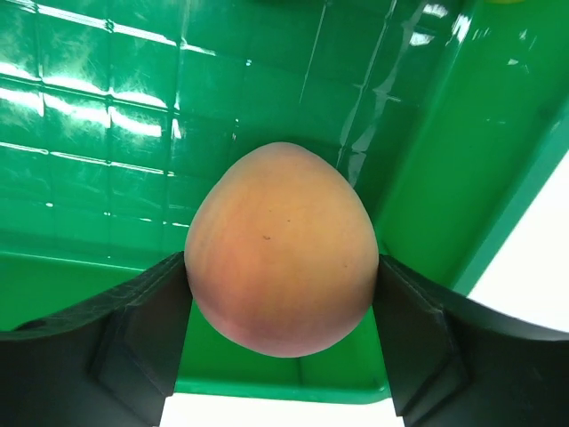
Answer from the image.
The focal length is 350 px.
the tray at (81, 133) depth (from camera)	14.7 cm
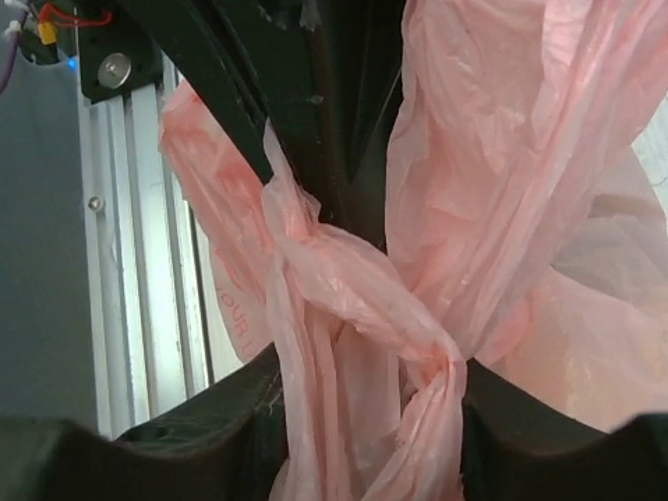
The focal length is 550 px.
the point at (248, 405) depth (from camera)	8.6 cm
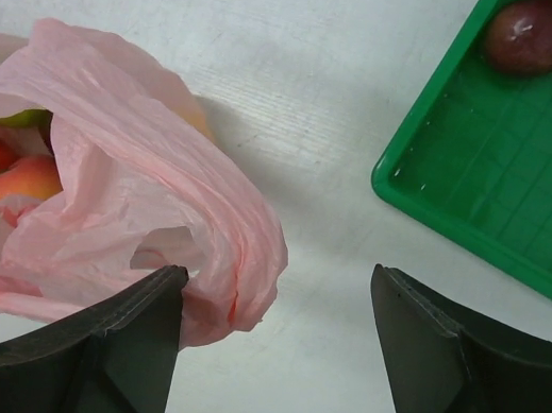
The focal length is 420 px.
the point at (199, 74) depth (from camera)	39.3 cm
